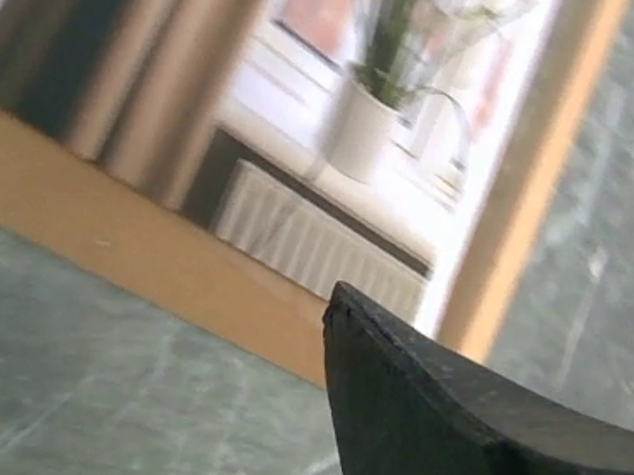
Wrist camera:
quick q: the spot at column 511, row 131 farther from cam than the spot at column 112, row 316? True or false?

true

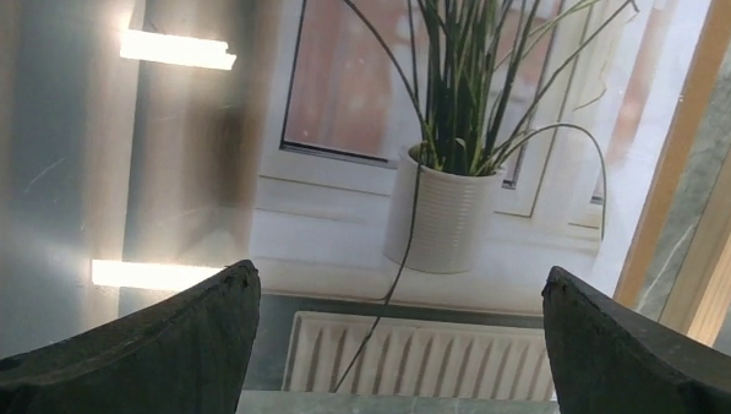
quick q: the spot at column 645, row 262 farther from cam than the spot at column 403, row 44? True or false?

true

